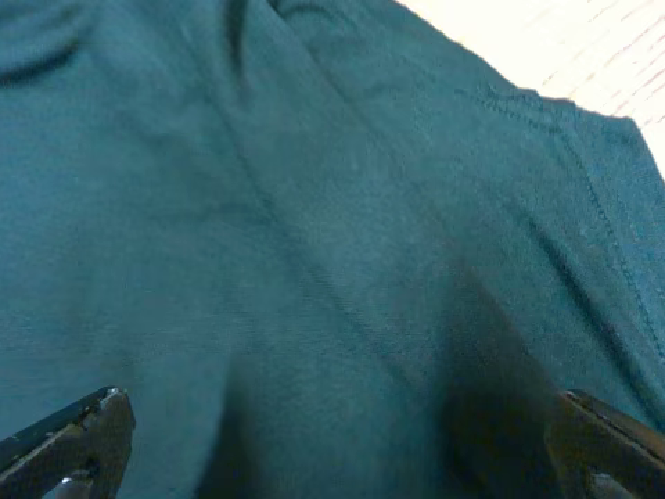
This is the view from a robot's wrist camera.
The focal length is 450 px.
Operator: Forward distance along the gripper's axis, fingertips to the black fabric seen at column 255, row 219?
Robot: about 3.2 inches
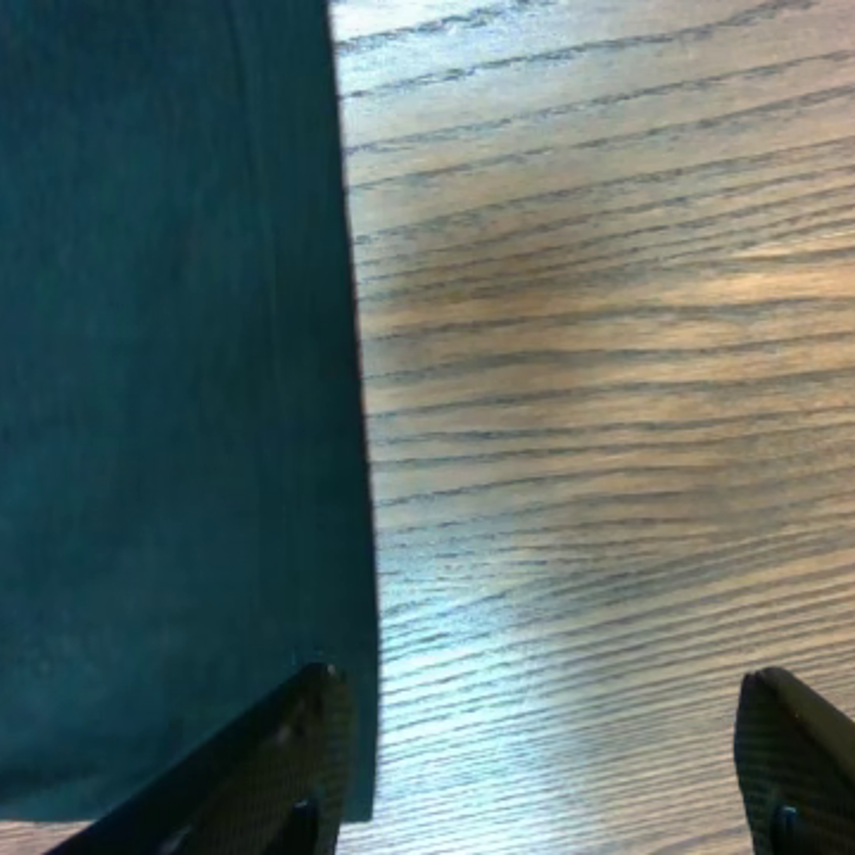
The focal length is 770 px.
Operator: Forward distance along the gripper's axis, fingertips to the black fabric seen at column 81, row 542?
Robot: about 3.1 inches
